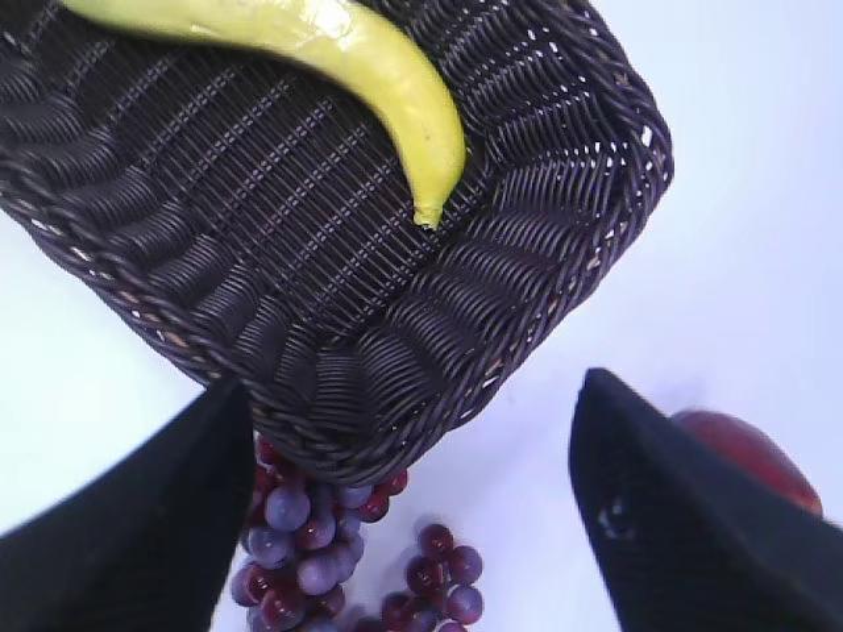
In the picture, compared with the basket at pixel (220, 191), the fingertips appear lower.
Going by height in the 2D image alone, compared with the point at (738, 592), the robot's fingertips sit higher.
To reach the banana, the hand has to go left.
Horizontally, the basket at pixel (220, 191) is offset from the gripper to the left.
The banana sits 27.8 centimetres from the camera.
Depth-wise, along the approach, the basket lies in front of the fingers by 19.6 centimetres.
